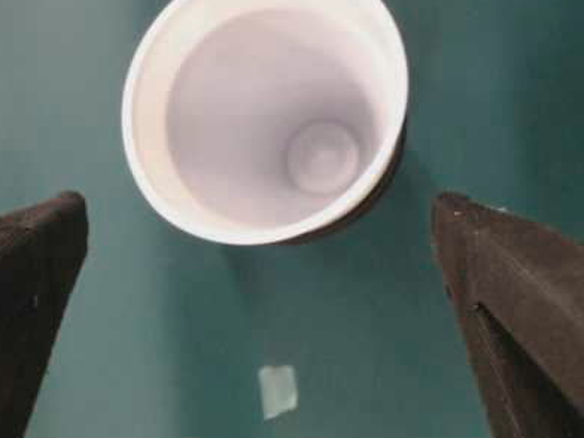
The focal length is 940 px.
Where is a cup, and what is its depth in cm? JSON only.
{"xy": [268, 119], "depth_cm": 30.2}
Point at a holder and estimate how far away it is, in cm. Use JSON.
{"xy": [368, 194], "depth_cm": 24.7}
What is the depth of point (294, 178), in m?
0.310
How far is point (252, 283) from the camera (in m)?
0.324
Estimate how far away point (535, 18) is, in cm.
32.7
